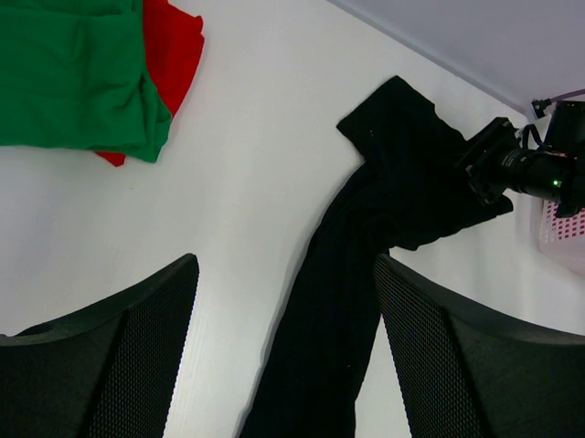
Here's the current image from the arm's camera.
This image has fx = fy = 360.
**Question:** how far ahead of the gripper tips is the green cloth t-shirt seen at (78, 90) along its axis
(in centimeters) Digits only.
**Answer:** 27

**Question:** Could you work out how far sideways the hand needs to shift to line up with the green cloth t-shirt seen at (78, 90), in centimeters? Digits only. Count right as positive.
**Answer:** -22

